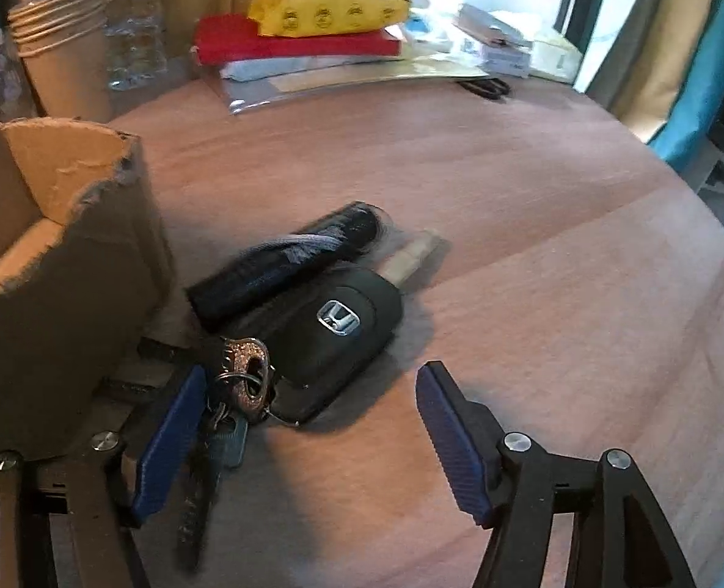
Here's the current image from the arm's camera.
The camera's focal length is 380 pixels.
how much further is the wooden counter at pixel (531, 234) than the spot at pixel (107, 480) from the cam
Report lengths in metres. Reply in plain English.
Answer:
0.141 meters farther.
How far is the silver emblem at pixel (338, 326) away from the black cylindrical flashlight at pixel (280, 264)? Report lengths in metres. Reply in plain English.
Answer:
I get 0.034 meters.
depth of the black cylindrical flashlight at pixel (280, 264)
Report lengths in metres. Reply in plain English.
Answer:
Roughly 0.140 meters.
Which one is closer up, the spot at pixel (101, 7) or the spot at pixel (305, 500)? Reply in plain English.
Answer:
the spot at pixel (305, 500)
